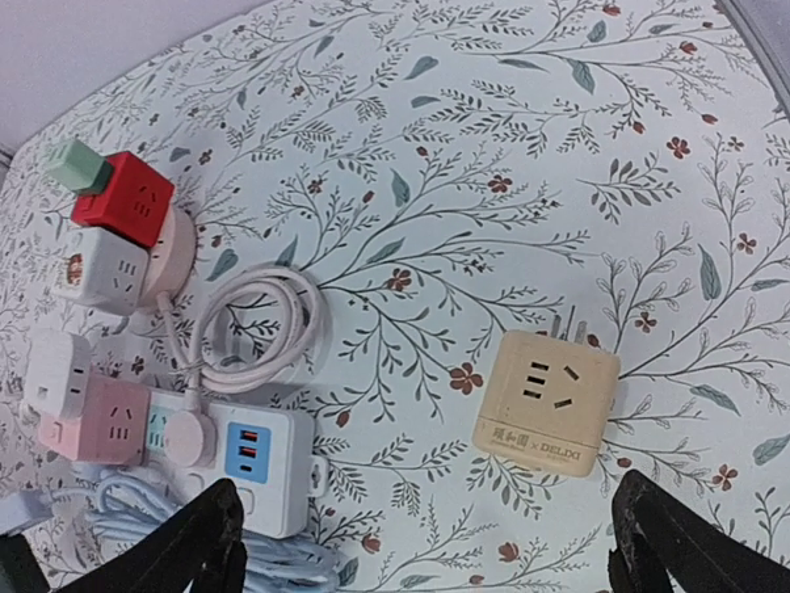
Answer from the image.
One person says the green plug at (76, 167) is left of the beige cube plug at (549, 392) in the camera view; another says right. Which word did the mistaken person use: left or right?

right

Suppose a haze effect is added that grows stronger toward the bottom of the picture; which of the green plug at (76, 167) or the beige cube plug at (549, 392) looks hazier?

the beige cube plug

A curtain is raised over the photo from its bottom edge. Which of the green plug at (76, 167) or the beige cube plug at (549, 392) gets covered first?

the beige cube plug

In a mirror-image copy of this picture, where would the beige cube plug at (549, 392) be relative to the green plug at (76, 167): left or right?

left

